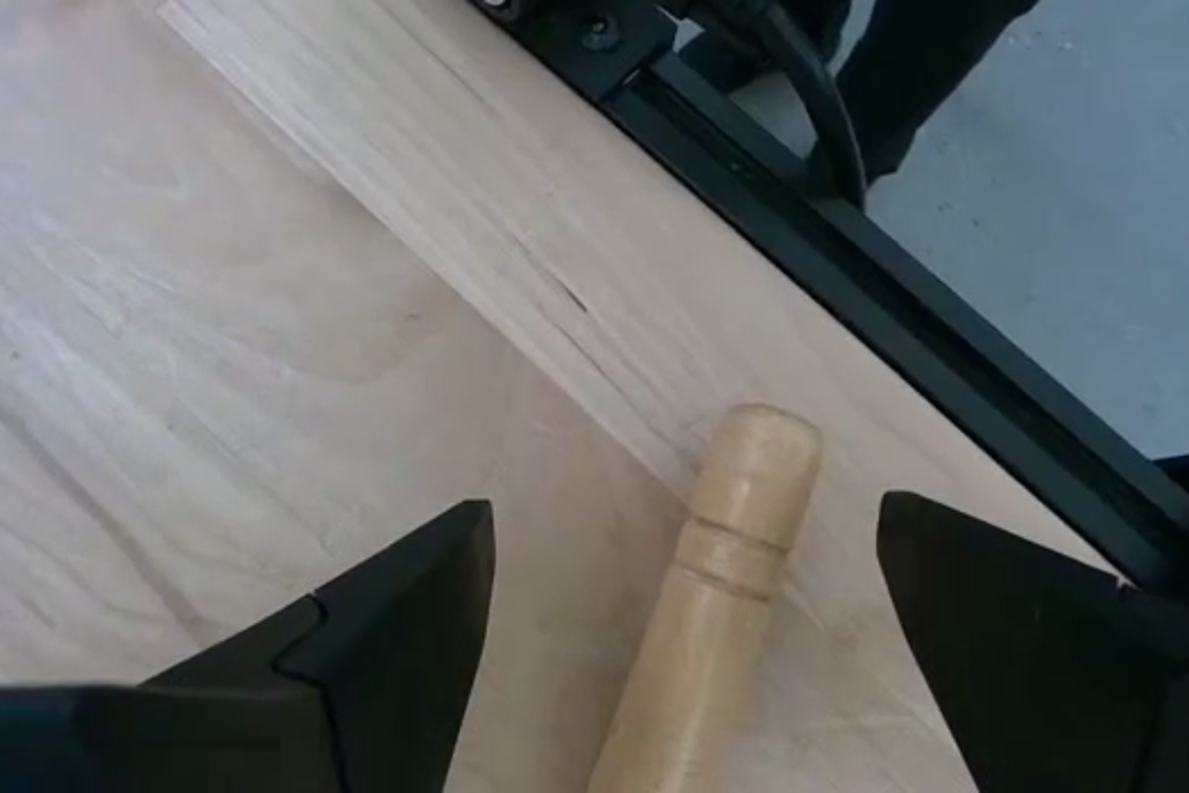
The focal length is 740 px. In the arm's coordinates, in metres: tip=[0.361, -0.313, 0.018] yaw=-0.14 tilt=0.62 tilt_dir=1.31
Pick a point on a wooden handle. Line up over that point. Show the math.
Wooden handle: at (710, 601)
Going straight down, the gripper lands at: (676, 523)
Error right in the picture ≈ 0.005 m
Error up in the picture ≈ -0.011 m
Picture right, in the arm's axes = (cos(yaw), sin(yaw)) = (cos(-0.14), sin(-0.14)) = (0.990, -0.140)
Picture up, in the arm's axes = (-sin(yaw), cos(yaw)) = (0.140, 0.990)
Move = error right × picture right + error up × picture up = 0.005 × (0.990, -0.140) + (-0.011) × (0.140, 0.990) = (0.003, -0.012) m
New position = tip + move = (0.361, -0.313) + (0.003, -0.012) = (0.364, -0.325) m
Length of the move = √(0.003² + (-0.012)²) = 0.012 m
Lined up to begin with (within 0.02 m)? 0.012 < 0.02, so yes
